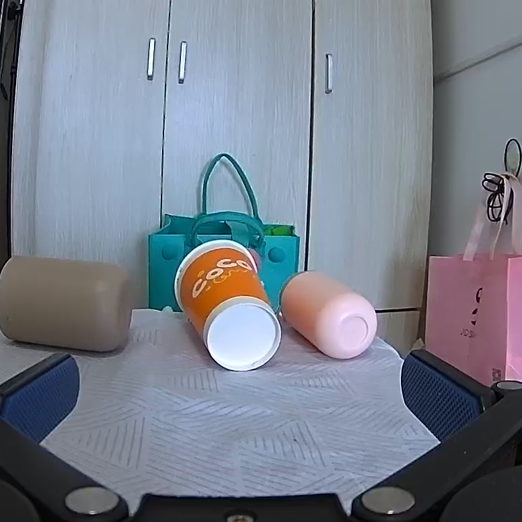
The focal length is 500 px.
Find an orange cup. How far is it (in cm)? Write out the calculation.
Pixel: (222, 301)
Endpoints: (190, 321), (264, 292)
Apparent span = √((264 − 190)² + (321 − 292)²) = 79 px
Actual span ≈ 7.0 cm
Depth = focal length × actual span / apparent span = 500 × 7.0 / 79 = 44.3 cm
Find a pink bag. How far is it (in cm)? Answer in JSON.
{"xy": [480, 325], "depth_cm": 91.6}
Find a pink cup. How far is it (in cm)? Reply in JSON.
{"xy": [327, 313], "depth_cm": 42.6}
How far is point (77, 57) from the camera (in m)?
1.072
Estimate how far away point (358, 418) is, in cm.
31.8
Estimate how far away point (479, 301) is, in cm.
93.2
